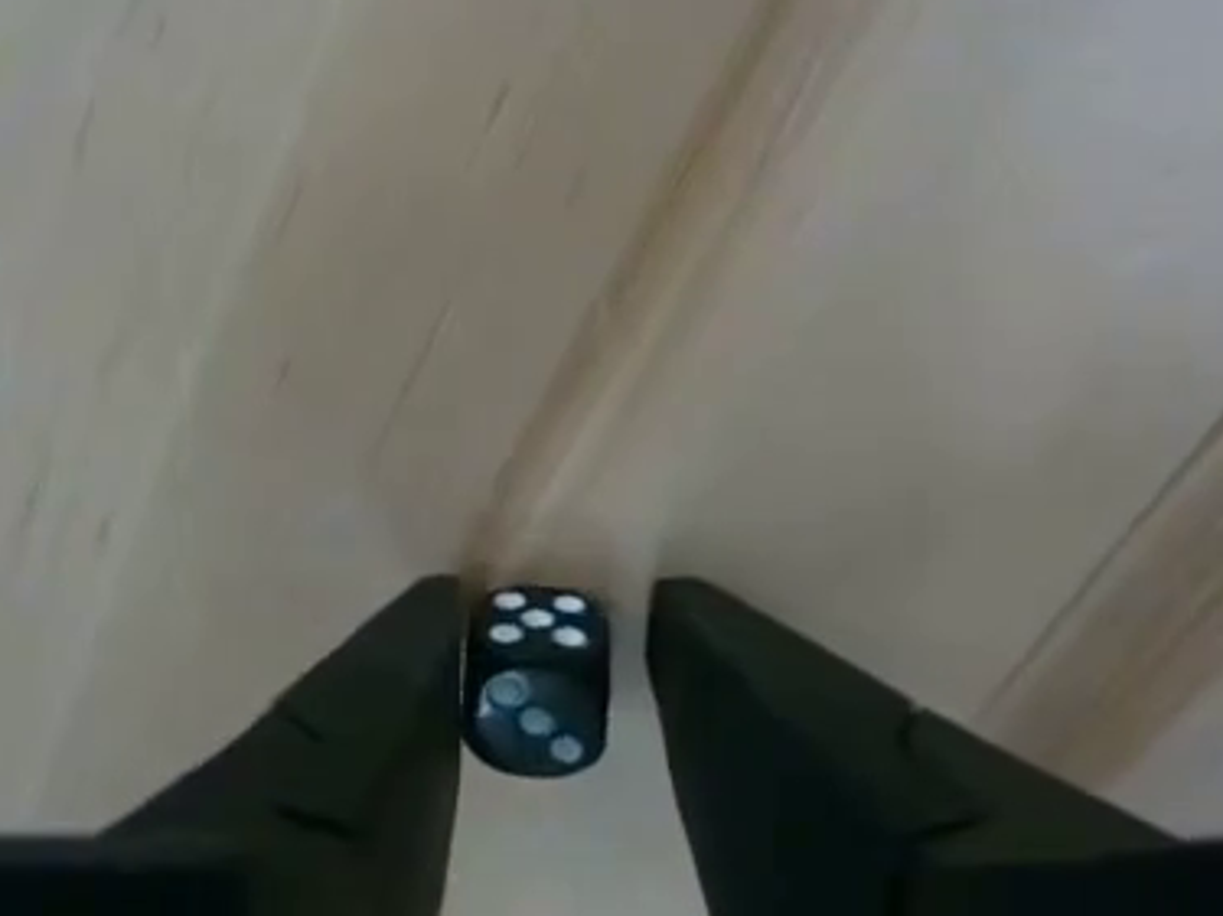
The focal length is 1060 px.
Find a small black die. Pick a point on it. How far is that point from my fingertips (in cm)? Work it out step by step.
Where the fingertips would meet: pixel (567, 612), depth ≈ 11.0 cm
Small black die: pixel (536, 682), depth ≈ 10.0 cm
Forward = object depth - fingertip depth = 10.0 - 11.0 = -1.0 cm
Right of the fingertips ≈ -0.4 cm
Down from the fingertips ≈ 0.5 cm
Straight-line distance = √(forward² + right² + down²) = √((-1.0)² + (-0.4)² + 0.5²) = 1.2 cm
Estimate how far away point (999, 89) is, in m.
0.087
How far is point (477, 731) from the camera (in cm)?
10.1
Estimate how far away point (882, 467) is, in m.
0.100
